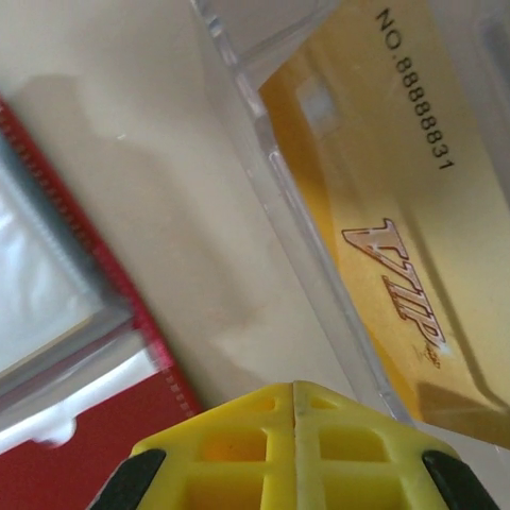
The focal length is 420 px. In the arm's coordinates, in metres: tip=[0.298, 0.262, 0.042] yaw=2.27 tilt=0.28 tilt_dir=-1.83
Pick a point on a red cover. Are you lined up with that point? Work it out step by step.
Red cover: pixel (36, 477)
Where the gripper would land: (309, 350)
Gap right in the picture ≈ -0.094 m
Gap up in the picture ≈ -0.054 m
Picture right, in the arm's axes = (cos(yaw), sin(yaw)) = (cos(2.27), sin(2.27)) = (-0.644, 0.765)
Picture up, in the arm's axes = (-sin(yaw), cos(yaw)) = (-0.765, -0.644)
Move = gap right × picture right + gap up × picture up = -0.094 × (-0.644, 0.765) + (-0.054) × (-0.765, -0.644) = (0.102, -0.037) m
New position = tip + move = (0.298, 0.262) + (0.102, -0.037) = (0.400, 0.225) m
Distance to move = √(0.102² + (-0.037)²) = 0.109 m
Lined up (within 0.02 m)? 0.109 ≥ 0.02, so no
